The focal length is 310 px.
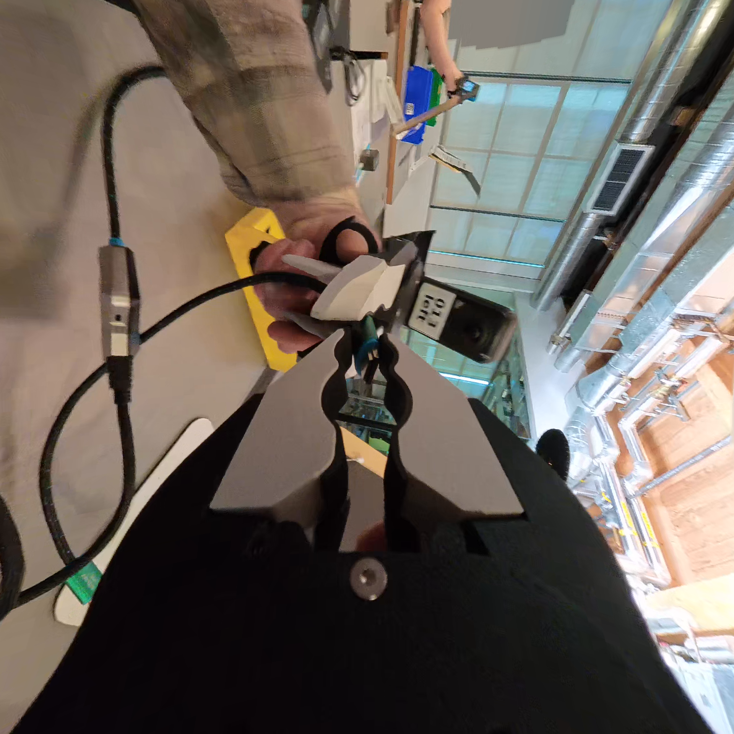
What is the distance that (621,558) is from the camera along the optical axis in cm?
224.9

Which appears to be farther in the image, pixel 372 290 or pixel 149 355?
pixel 149 355

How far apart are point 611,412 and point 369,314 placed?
3.986m

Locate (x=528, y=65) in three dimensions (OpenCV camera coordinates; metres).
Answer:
(1.900, -3.532, 3.613)

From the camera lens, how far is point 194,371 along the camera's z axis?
0.395m

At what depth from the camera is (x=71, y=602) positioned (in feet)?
0.935

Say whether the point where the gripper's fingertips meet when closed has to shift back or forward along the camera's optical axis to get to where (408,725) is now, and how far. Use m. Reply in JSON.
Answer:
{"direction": "back", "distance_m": 0.116}

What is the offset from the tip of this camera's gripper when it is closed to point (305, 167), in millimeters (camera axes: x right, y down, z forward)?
(-45, -129, 70)

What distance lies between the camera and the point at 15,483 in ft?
0.749

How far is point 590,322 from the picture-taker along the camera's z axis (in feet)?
10.814

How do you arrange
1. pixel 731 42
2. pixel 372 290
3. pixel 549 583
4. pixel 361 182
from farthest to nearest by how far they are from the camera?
pixel 731 42 > pixel 361 182 > pixel 372 290 > pixel 549 583

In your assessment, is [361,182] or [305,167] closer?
[305,167]

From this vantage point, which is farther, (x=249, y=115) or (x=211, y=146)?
(x=211, y=146)

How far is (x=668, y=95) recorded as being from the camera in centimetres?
298.5

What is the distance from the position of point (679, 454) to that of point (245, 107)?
396.2 centimetres

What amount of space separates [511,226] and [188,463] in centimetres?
573.8

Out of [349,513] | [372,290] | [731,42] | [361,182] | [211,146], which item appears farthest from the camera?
[731,42]

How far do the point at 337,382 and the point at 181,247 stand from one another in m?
0.333

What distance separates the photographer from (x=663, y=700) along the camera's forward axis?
0.134 feet

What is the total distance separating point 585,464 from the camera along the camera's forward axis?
2856mm

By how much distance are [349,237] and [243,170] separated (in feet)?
0.355

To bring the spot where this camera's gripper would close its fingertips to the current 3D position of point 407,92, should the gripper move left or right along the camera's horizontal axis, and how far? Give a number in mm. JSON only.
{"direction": "right", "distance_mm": 196}

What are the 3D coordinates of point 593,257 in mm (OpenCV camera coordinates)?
(3215, -1555, 4371)

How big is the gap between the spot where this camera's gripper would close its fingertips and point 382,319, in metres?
0.059

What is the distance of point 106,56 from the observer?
232 mm

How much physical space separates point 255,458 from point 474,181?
2525 millimetres

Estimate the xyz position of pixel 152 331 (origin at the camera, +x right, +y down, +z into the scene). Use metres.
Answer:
(-0.168, -0.028, 0.242)
